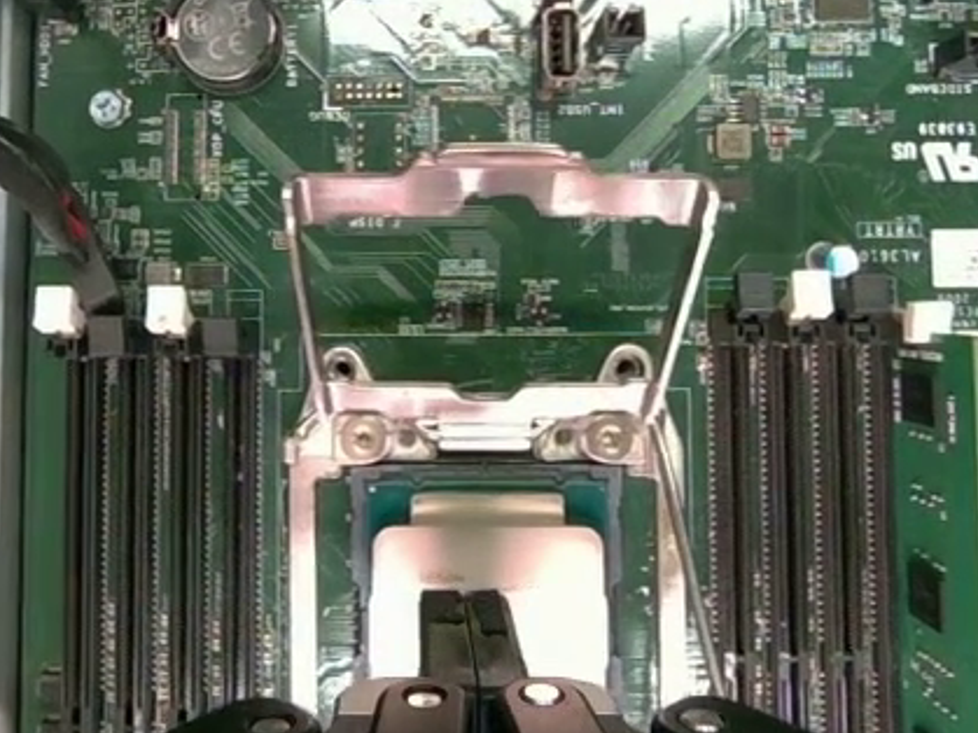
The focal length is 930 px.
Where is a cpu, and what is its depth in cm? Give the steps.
Pixel: (486, 566)
Edge pixels: (372, 581), (605, 590)
Span in the image = √((605 − 372)² + (590 − 581)²) = 233 px
Physical span ≈ 4.3 cm
Distance from the camera = focal length × physical span ÷ span in the image = 930 × 4.3 ÷ 233 = 17.2 cm
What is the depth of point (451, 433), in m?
0.173
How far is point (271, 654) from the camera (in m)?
0.176
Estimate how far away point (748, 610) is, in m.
0.173
